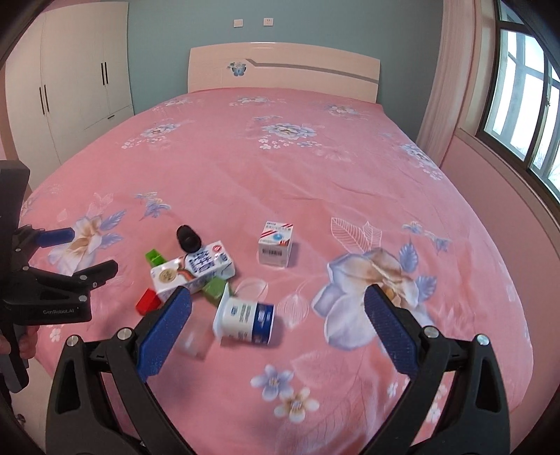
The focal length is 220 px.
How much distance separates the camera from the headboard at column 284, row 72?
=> 150.9 cm or so.
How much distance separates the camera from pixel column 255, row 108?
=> 106.5 cm or so.
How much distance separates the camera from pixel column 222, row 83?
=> 161.5 cm or so.
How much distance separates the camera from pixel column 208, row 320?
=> 25.9 cm or so.
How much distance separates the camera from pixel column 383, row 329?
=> 8.4 cm or so.
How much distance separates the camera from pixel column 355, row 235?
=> 37.9 cm or so.
